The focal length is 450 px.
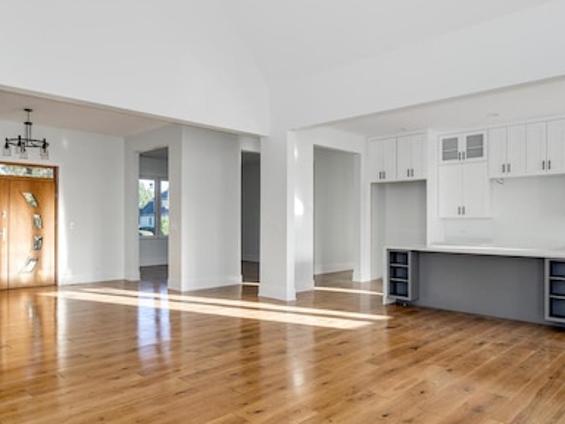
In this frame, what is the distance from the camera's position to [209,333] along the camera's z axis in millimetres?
4536

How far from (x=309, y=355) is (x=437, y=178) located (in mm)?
5100

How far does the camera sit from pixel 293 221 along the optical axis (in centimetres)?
676

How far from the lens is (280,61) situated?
6.27m

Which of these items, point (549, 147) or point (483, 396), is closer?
point (483, 396)

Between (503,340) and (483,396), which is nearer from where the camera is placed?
(483,396)

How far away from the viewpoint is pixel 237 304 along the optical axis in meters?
6.24

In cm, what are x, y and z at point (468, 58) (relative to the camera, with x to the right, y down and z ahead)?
(186, -156, 478)

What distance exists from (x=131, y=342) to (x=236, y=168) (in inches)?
182

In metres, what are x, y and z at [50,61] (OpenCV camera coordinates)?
(-2.31, -1.50, 4.22)

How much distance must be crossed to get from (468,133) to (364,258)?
2770 millimetres

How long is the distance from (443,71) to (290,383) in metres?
3.63

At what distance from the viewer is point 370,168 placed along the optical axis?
857 cm

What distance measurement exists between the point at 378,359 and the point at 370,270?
4917 millimetres

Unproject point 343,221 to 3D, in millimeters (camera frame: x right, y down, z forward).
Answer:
(1326, 216, 10284)

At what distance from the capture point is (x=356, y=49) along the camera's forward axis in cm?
554

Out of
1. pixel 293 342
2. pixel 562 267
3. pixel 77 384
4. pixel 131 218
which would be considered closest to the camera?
pixel 77 384

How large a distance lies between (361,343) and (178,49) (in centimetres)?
399

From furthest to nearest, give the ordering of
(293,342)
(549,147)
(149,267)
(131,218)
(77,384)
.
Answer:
(149,267) > (131,218) > (549,147) > (293,342) > (77,384)

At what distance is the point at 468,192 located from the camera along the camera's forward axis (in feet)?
25.7

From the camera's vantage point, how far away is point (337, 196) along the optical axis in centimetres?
1023

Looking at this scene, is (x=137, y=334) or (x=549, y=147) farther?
(x=549, y=147)

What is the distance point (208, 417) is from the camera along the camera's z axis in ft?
8.61
